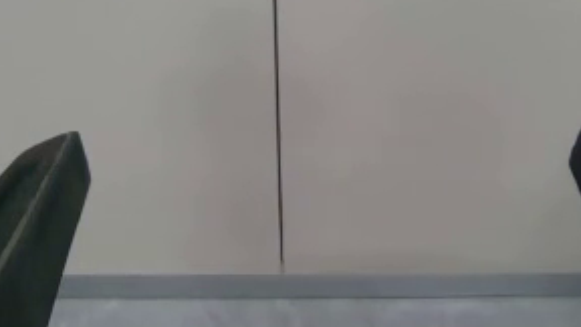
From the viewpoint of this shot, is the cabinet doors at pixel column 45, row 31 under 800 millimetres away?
yes
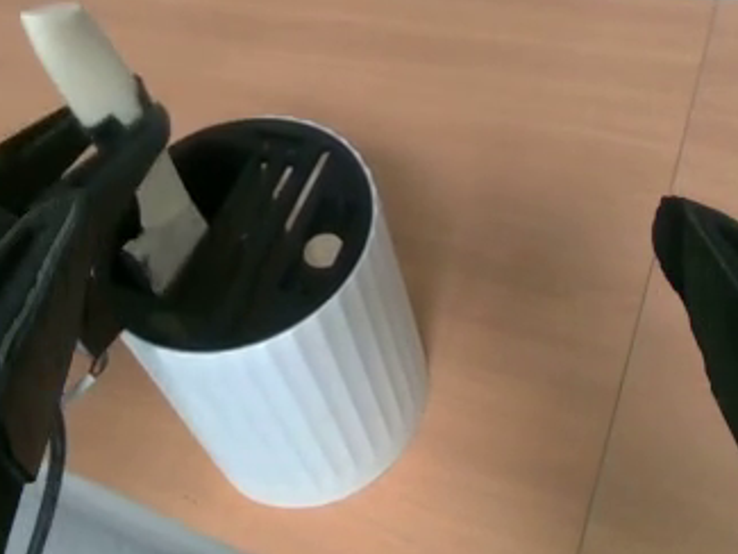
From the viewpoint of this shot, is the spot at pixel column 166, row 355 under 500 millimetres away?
yes
